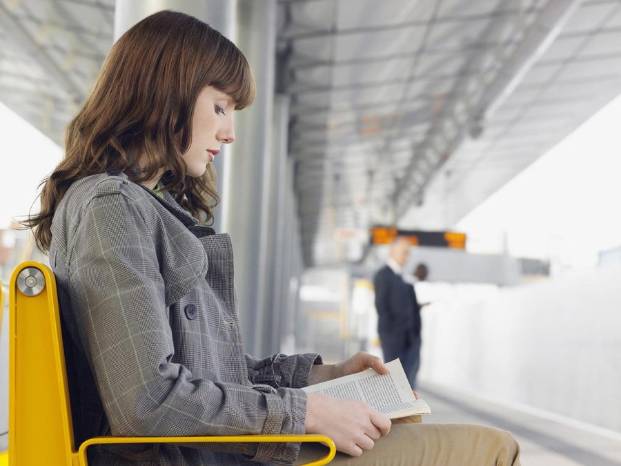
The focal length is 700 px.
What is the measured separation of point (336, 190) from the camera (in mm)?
17125

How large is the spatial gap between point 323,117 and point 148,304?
33.9ft

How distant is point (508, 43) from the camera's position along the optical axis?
962 centimetres

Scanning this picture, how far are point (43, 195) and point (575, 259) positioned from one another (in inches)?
299

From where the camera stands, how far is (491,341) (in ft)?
36.1

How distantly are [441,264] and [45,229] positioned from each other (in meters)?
14.6

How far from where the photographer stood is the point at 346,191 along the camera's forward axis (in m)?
17.5

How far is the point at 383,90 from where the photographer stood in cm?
1068

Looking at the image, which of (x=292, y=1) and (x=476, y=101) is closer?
(x=292, y=1)

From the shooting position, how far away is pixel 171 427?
1.11m

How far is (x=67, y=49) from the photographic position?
612 centimetres

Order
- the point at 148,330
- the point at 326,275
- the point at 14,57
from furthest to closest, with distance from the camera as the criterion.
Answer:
the point at 326,275 → the point at 14,57 → the point at 148,330

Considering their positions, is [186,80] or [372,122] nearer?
[186,80]

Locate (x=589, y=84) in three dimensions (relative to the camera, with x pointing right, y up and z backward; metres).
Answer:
(4.57, 2.43, -11.44)

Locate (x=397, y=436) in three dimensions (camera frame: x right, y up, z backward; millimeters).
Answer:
(162, -378, -1298)

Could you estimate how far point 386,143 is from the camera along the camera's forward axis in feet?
46.1

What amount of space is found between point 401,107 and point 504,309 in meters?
3.84

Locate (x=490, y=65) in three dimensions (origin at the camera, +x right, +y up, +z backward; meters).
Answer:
(2.72, 2.52, -10.56)

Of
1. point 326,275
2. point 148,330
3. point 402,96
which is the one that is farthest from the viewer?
point 326,275

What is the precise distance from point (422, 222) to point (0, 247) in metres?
19.3

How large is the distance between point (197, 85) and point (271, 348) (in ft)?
27.2

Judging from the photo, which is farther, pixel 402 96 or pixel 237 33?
pixel 402 96

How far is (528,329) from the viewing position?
9172mm
